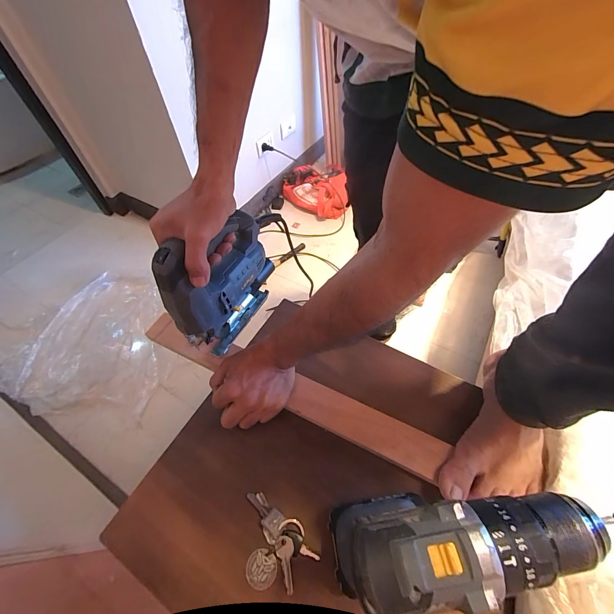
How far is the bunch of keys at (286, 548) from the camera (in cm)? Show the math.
Opposite edges: (261, 492), (261, 591)
Actual size ≈ 11.3 cm
Size in pixels = 591 - 492 = 99 px
Focal length ≈ 300 px
Distance = focal length × actual size / size in pixels = 300 × 11.3 / 99 = 34.2 cm
